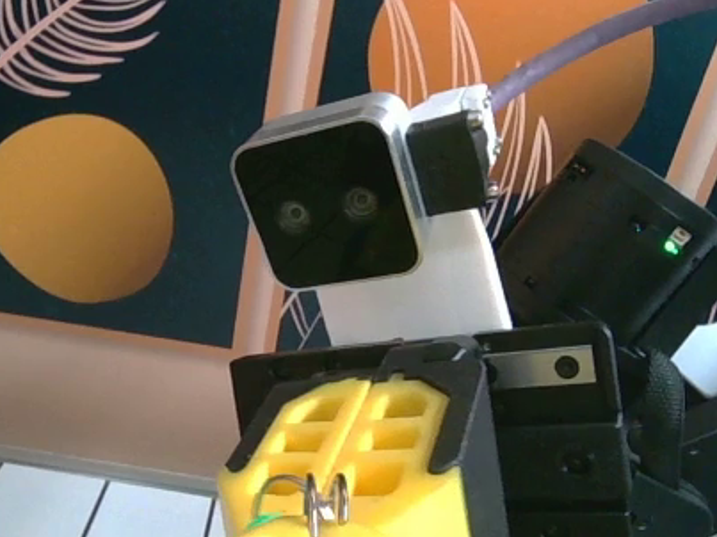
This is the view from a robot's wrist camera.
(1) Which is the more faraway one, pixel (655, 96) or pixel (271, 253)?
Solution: pixel (655, 96)
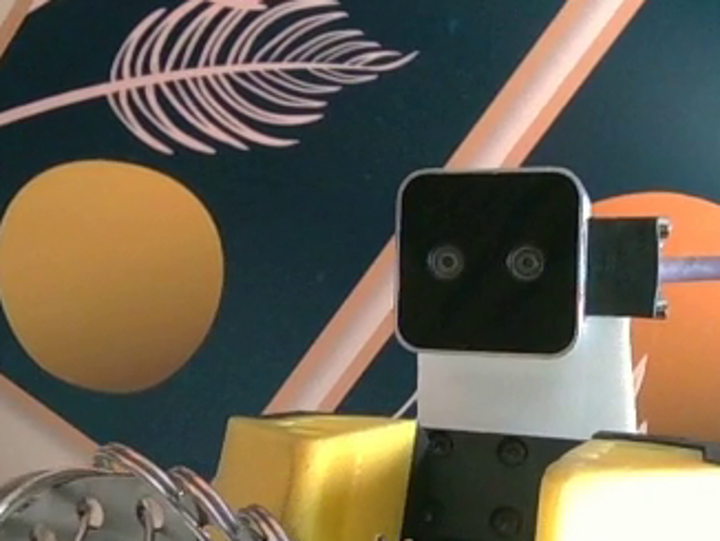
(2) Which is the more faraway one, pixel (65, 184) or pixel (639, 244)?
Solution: pixel (65, 184)
